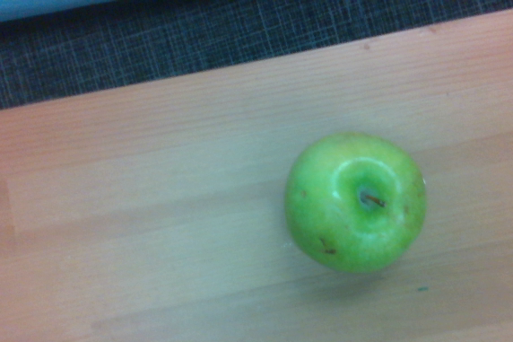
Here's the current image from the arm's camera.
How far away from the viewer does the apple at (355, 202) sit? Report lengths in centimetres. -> 25.9 cm
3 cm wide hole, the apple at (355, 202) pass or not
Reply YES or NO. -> NO
